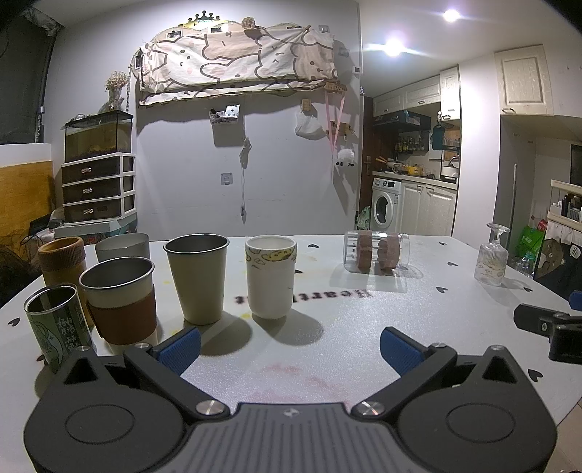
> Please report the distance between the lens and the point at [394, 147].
3219 mm
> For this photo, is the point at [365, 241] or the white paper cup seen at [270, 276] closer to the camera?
The white paper cup seen at [270, 276]
